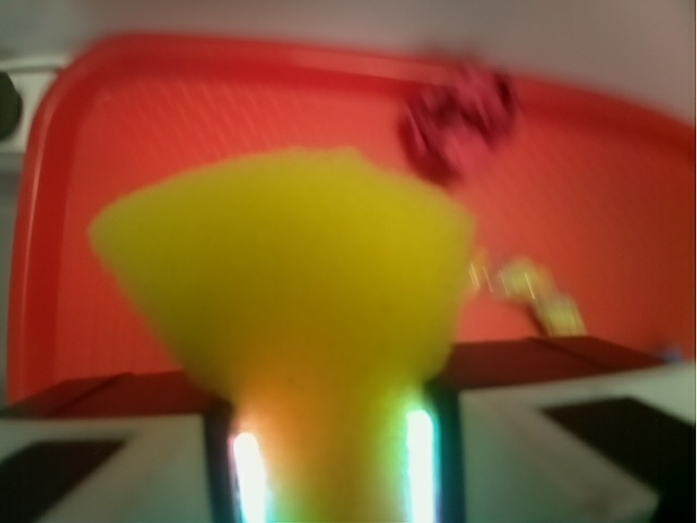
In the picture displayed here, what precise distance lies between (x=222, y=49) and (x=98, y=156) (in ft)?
0.27

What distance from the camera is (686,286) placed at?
0.604 feet

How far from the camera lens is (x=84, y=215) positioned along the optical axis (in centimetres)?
17.6

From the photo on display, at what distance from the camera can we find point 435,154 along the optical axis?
0.16 metres

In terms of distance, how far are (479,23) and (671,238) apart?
15.9cm

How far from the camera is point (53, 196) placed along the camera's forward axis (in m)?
0.17

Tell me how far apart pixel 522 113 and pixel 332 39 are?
101 mm

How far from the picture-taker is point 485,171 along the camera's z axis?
0.18 meters

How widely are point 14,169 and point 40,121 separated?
0.04 m

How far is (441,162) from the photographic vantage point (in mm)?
157

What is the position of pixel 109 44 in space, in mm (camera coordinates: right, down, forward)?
(-108, -109, 163)

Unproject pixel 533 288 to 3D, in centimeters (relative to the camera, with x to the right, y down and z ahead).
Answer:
(9.7, 1.0, 16.9)

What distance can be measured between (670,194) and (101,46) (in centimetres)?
31.0

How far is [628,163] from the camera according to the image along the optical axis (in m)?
0.18

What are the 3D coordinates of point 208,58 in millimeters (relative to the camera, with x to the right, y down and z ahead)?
(-59, -101, 168)

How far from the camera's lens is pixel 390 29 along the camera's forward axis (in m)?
0.15

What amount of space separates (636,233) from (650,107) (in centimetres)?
6.7

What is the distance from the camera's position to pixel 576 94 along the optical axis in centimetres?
16.9
